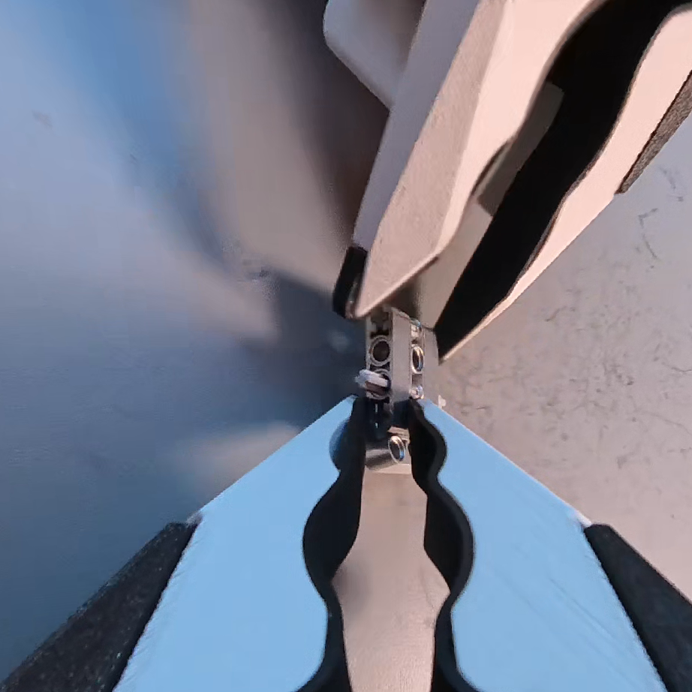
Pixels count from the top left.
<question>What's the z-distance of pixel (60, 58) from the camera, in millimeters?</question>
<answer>152 millimeters</answer>
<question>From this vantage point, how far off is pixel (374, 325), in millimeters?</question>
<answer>151 millimeters</answer>
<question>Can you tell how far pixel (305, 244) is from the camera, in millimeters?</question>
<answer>167 millimeters</answer>
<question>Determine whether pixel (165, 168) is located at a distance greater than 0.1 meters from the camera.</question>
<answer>Yep</answer>
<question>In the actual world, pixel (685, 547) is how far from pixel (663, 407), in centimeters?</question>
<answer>5.3 centimeters</answer>
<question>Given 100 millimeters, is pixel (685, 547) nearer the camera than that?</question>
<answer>Nope</answer>
